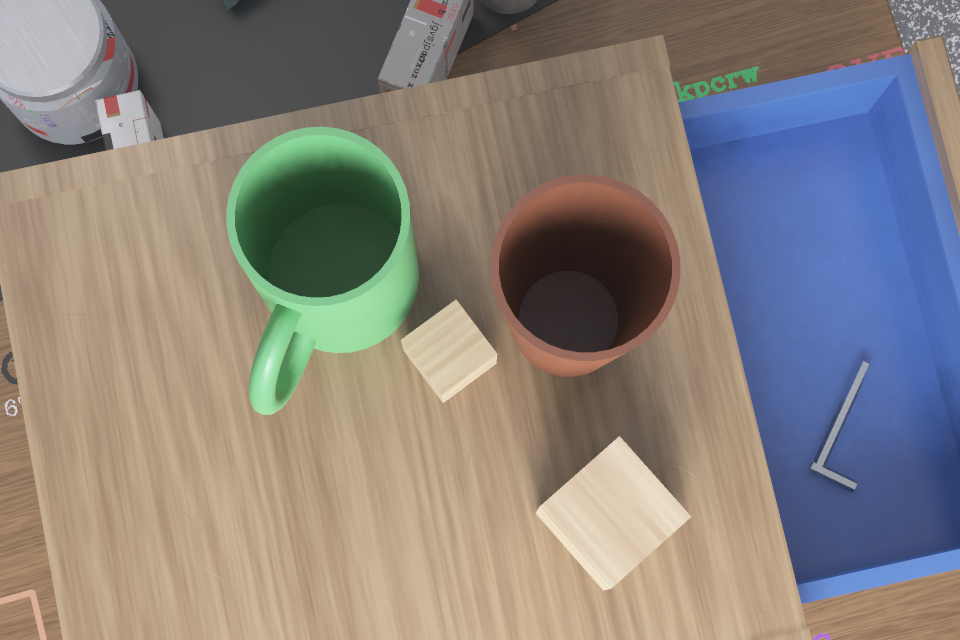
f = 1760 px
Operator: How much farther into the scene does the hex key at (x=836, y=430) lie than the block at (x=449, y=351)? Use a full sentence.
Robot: Subtracting the depth of the block at (x=449, y=351) from that of the hex key at (x=836, y=430) gives 106 millimetres.
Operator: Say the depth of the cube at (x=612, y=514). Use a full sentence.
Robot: From the lens, the cube at (x=612, y=514) is about 676 millimetres away.
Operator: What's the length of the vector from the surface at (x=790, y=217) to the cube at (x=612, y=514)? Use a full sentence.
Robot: The 3D distance between the surface at (x=790, y=217) and the cube at (x=612, y=514) comes to 218 millimetres.
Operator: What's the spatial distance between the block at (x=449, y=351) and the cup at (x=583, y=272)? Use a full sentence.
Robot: The distance from the block at (x=449, y=351) to the cup at (x=583, y=272) is 70 millimetres.
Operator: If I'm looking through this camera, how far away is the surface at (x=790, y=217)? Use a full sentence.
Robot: In camera coordinates, the surface at (x=790, y=217) has a depth of 828 millimetres.
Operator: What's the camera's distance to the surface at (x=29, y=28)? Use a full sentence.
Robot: The surface at (x=29, y=28) has a depth from the camera of 1037 millimetres.
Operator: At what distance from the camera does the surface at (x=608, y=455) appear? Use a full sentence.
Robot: The distance from the camera to the surface at (x=608, y=455) is 679 millimetres.
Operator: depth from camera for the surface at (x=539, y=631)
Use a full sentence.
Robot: The range from the camera to the surface at (x=539, y=631) is 709 millimetres.
